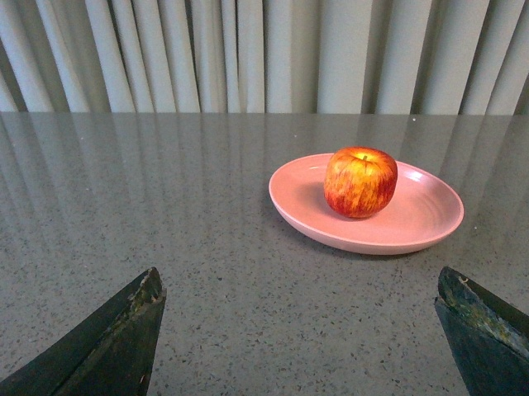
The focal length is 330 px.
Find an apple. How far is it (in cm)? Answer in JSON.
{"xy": [360, 173], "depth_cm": 30.1}
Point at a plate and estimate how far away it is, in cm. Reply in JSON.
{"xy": [423, 214], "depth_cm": 34.6}
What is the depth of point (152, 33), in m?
0.625
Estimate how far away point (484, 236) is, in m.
0.321
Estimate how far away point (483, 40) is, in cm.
64.2
